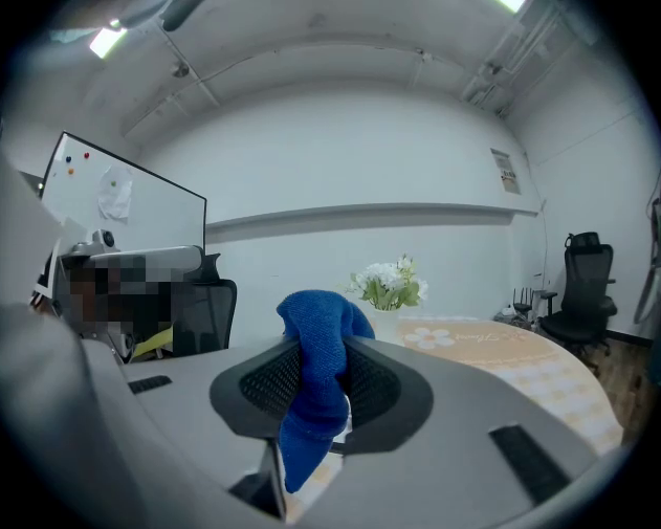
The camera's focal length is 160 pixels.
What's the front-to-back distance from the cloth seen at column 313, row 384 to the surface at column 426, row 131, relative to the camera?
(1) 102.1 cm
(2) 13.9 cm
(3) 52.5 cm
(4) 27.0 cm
1
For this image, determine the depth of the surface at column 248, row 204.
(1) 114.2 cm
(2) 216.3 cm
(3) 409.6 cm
1
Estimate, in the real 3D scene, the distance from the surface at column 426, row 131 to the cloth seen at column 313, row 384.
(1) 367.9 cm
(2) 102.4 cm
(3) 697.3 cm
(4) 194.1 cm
4
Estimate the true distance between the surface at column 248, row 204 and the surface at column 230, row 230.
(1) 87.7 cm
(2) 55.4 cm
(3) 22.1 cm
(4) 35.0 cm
4
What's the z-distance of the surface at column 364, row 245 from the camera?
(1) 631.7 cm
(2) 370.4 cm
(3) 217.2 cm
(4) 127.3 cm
4
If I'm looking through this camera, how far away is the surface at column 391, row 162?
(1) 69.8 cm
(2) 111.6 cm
2
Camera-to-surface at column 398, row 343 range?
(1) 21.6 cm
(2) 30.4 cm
2
